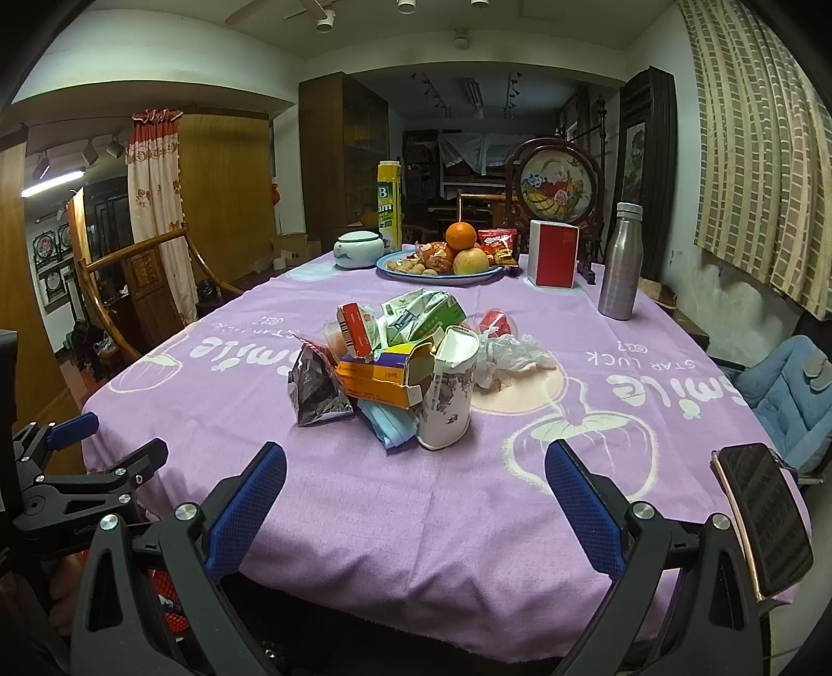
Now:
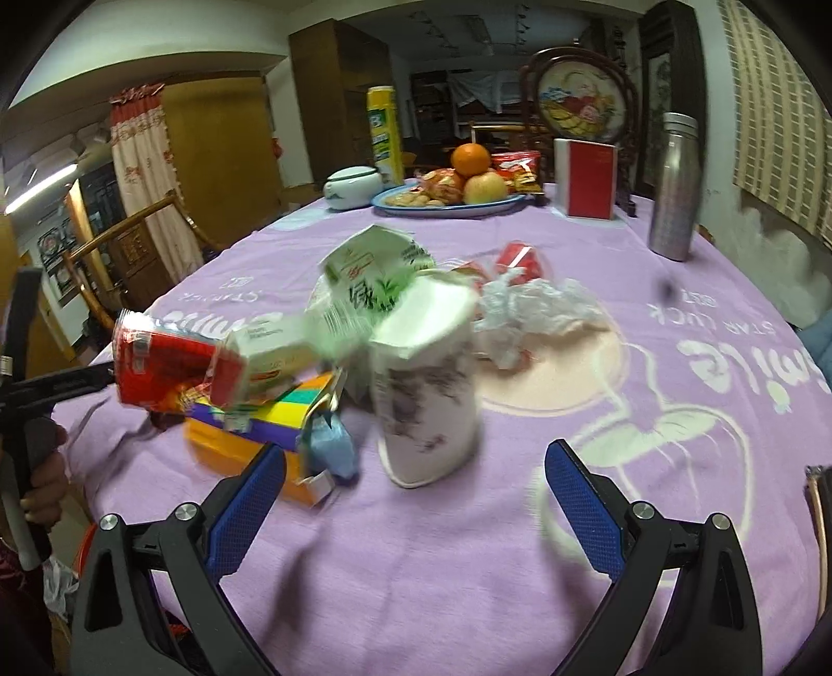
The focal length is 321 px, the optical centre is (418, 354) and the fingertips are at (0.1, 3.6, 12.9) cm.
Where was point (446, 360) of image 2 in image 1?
[467, 371]
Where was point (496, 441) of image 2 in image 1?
[480, 427]
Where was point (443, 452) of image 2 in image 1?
[455, 426]
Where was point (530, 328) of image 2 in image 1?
[500, 365]
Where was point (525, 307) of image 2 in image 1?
[498, 350]
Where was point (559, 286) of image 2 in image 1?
[520, 339]
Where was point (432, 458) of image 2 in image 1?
[450, 429]
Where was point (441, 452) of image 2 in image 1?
[455, 426]
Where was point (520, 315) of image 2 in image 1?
[495, 355]
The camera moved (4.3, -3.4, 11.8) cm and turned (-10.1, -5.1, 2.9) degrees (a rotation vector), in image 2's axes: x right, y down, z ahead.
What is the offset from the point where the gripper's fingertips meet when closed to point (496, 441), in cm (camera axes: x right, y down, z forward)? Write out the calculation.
Same point in image 1: (480, 427)
Lens distortion: small
Without the rotation = (480, 427) rotated by (10.1, 5.1, -2.9) degrees = (511, 366)
Disparity in y = 366 - 441 = -75 px
Pixels from centre = 366 - 354 = 12 px
Depth = (focal length · move down - pixels from centre · move ahead) / disparity = (321 · (-3.4) - 12 · 11.8) / (-75) = (-1091.4 - 141.6) / (-75) = -1233 / (-75) = 16.4 cm
Right of the camera ≈ 4.2 cm
Down from the camera ≈ 4.7 cm
Offset = (right, down, depth) - fingertips = (4.2, 4.7, 16.4) - (0.1, 3.6, 12.9) = (4.1, 1.1, 3.5) cm
Would the fingertips close on that exact spot? no
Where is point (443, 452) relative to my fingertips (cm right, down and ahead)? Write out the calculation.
Same point in image 1: (455, 426)
Lens distortion: small
Without the rotation = (455, 426) rotated by (10.1, 5.1, -2.9) degrees = (485, 366)
Disparity in y = 366 - 452 = -86 px
Pixels from centre = 366 - 354 = 12 px
Depth = (focal length · move down - pixels from centre · move ahead) / disparity = (321 · (-3.4) - 12 · 11.8) / (-86) = (-1091.4 - 141.6) / (-86) = -1233 / (-86) = 14.3 cm
Right of the camera ≈ 1.2 cm
Down from the camera ≈ 4.5 cm
Offset = (right, down, depth) - fingertips = (1.2, 4.5, 14.3) - (0.1, 3.6, 12.9) = (1.1, 0.9, 1.4) cm
Would the fingertips close on that exact spot? maybe
